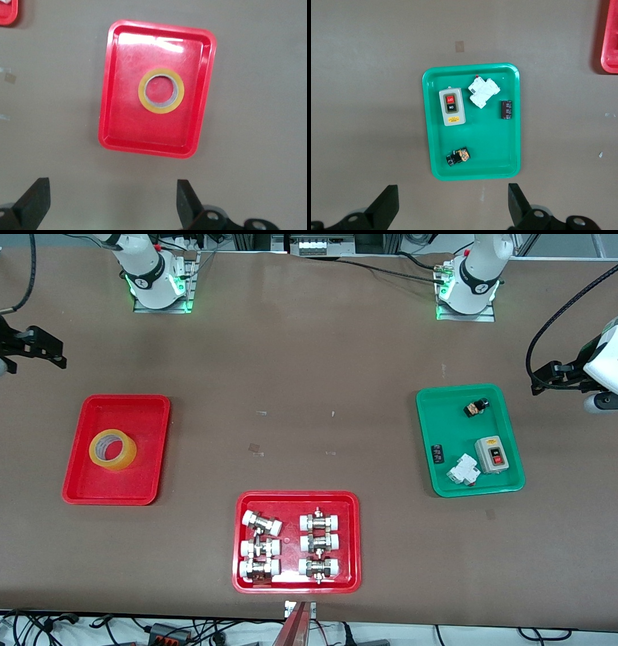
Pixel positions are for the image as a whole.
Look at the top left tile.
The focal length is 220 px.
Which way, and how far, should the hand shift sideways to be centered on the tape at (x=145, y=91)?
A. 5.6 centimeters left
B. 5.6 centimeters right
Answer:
B
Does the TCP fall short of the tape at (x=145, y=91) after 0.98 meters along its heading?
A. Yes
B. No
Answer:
B
